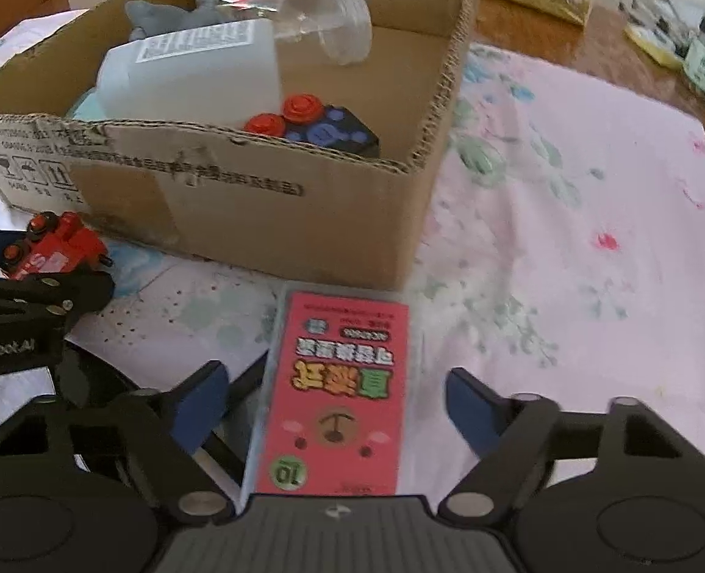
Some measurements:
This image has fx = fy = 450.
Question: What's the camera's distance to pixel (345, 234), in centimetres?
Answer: Around 15.4 cm

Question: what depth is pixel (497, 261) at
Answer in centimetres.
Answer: Around 20.6 cm

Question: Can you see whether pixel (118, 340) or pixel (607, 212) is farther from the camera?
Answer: Pixel (607, 212)

